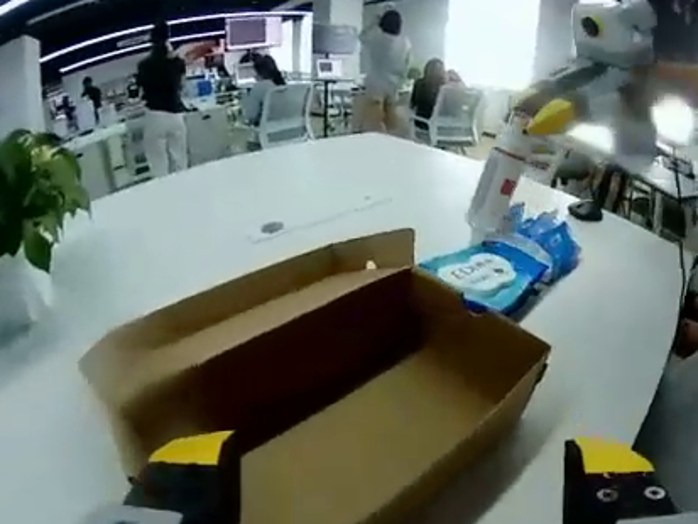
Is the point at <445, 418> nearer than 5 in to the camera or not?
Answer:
No.
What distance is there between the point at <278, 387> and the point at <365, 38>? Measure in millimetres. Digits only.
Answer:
3492
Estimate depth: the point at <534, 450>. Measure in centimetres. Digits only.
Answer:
24.1
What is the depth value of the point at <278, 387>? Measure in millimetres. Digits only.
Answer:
277
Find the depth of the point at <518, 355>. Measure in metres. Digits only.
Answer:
0.253
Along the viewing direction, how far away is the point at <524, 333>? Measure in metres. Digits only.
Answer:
0.243
